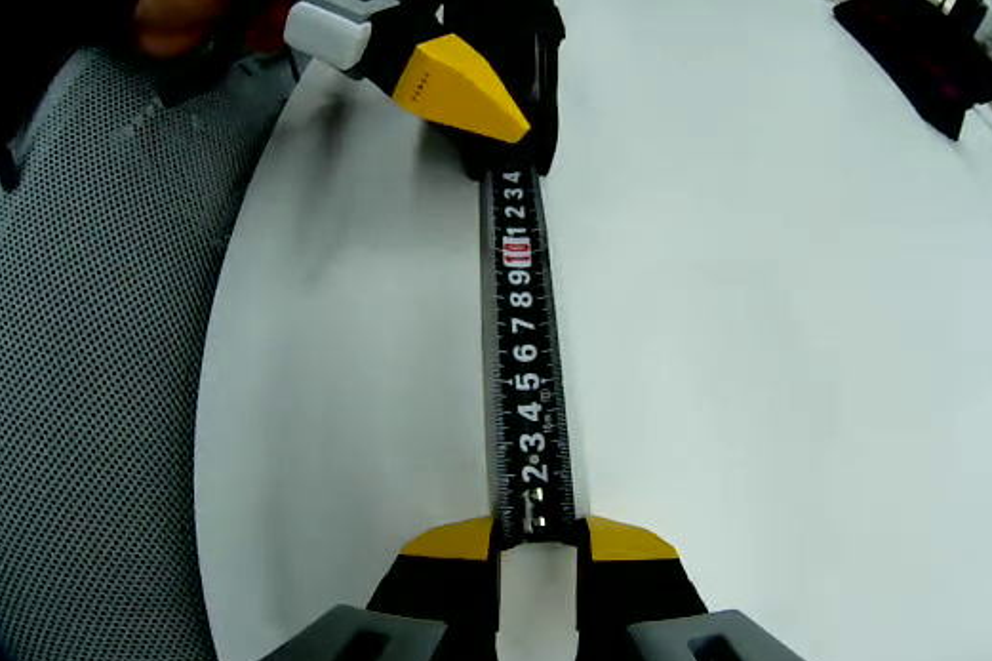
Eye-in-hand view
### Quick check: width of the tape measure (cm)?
2.3 cm

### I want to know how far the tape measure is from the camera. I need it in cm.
11.7 cm

